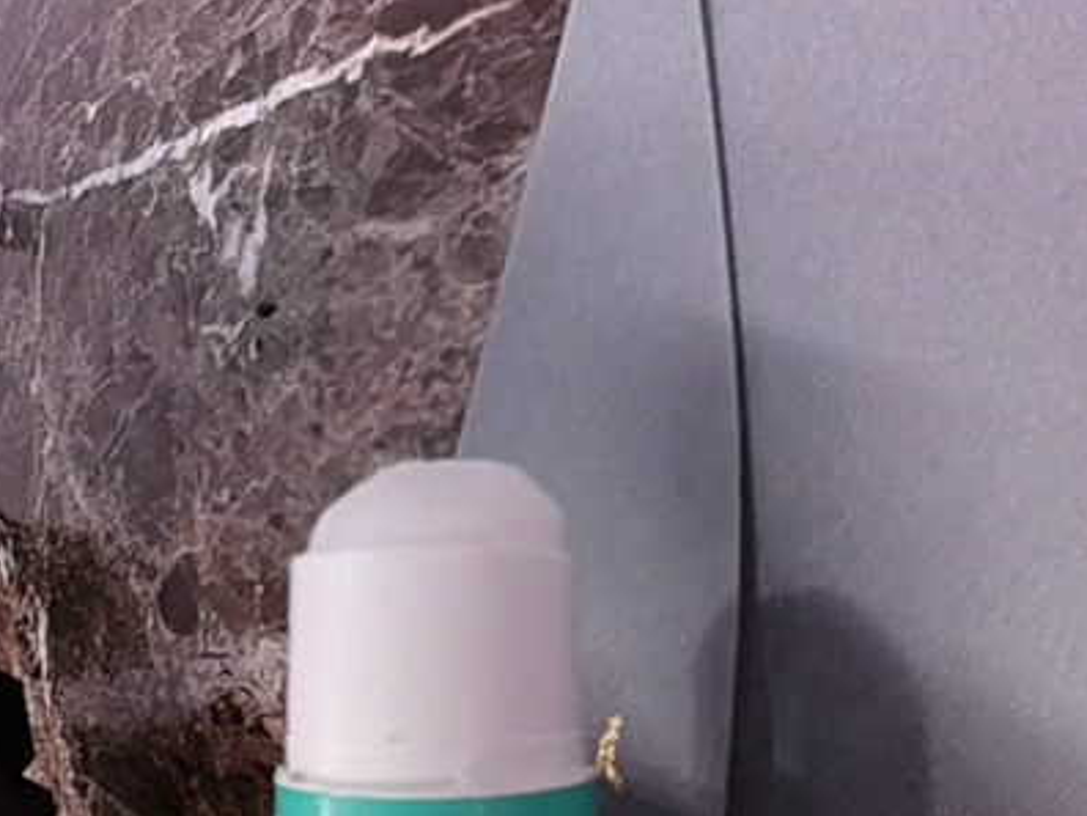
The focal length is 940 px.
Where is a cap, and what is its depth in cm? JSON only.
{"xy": [435, 630], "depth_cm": 5.7}
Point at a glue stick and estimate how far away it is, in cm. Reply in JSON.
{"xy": [440, 773], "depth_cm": 5.4}
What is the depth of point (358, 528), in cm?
6.2
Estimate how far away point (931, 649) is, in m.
0.074
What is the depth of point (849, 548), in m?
0.082
